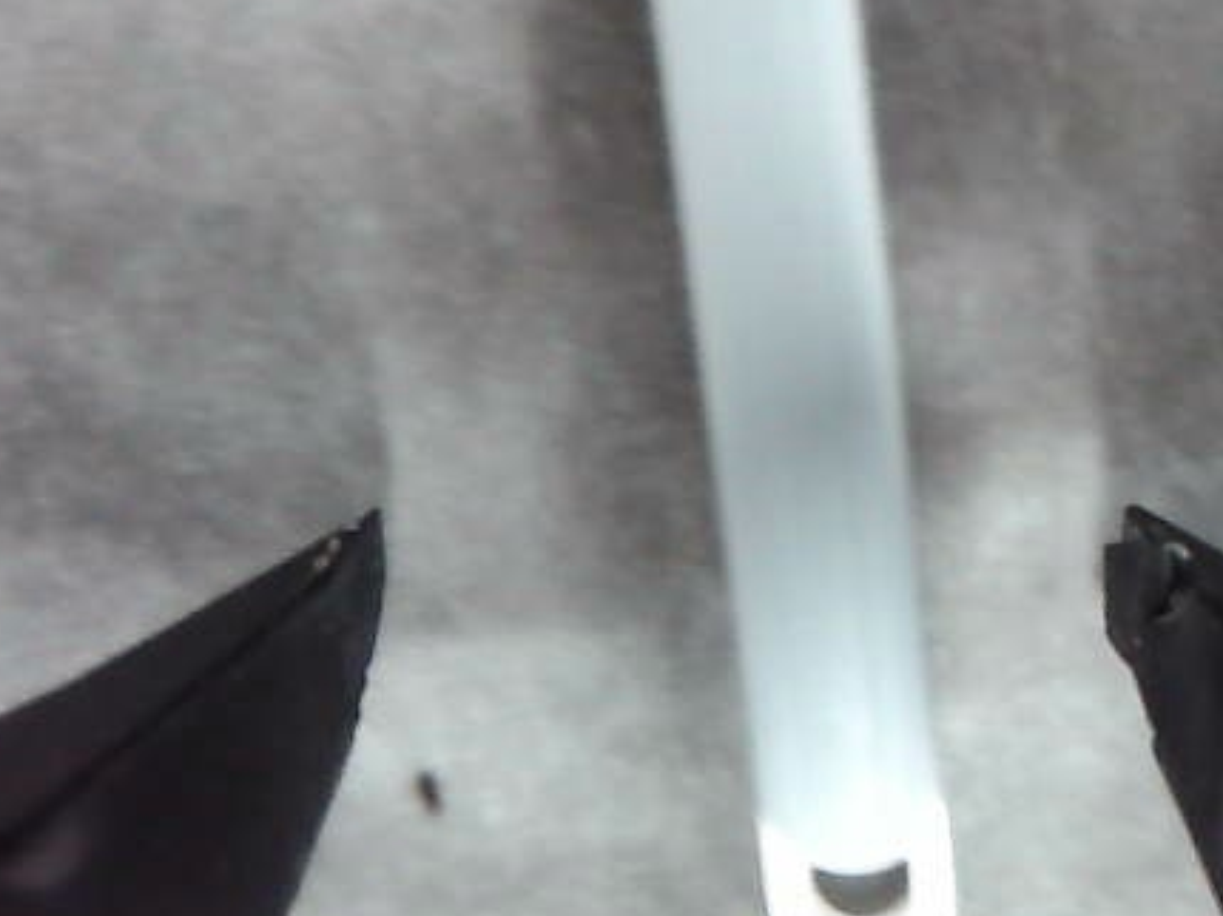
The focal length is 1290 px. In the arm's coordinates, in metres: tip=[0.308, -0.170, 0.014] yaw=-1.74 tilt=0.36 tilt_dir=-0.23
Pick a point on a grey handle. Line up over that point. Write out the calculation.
Grey handle: pixel (786, 322)
Going straight down, the gripper lands at: (748, 556)
Error right in the picture ~ 0.004 m
Error up in the picture ~ 0.024 m
Picture right, in the arm's axes = (cos(yaw), sin(yaw)) = (cos(-1.74), sin(-1.74)) = (-0.168, -0.986)
Picture up, in the arm's axes = (-sin(yaw), cos(yaw)) = (0.986, -0.168)
Move = error right * picture right + error up * picture up = 0.004 * (-0.168, -0.986) + 0.024 * (0.986, -0.168) = (0.023, -0.008) m
Goal = tip + move = (0.308, -0.170) + (0.023, -0.008) = (0.331, -0.178) m
Distance to move = sqrt(0.023**2 + (-0.008)**2) = 0.024 m
Lined up already (within 0.02 m)? 0.024 >= 0.02, so no
